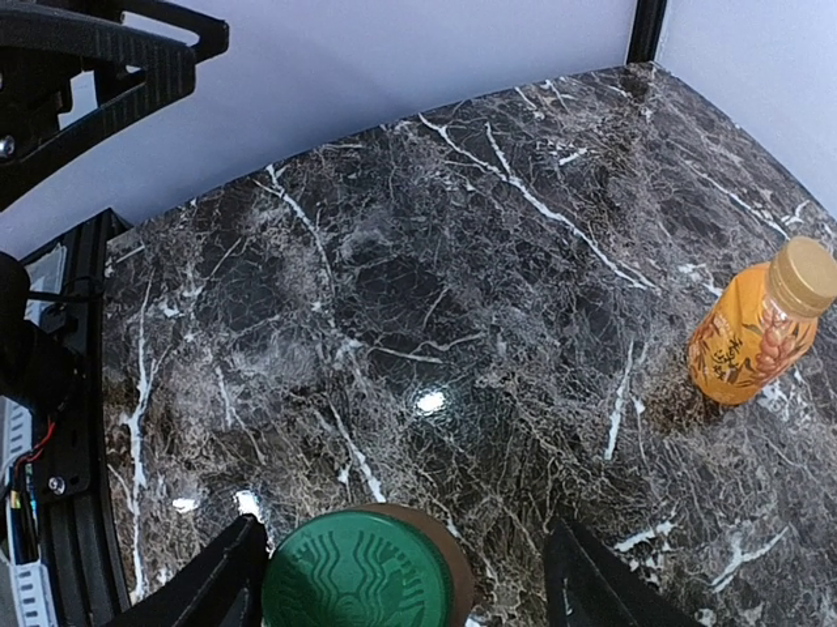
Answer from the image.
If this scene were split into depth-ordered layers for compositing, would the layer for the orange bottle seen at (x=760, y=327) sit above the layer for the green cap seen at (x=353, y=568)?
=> no
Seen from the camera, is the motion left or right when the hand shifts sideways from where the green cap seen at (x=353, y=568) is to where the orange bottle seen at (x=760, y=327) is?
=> right
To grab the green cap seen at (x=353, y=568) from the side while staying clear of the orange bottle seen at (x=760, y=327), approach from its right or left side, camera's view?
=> left
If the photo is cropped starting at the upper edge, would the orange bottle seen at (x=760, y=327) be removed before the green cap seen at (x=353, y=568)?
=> yes
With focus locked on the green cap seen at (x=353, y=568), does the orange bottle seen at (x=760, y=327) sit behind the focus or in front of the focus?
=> behind the focus
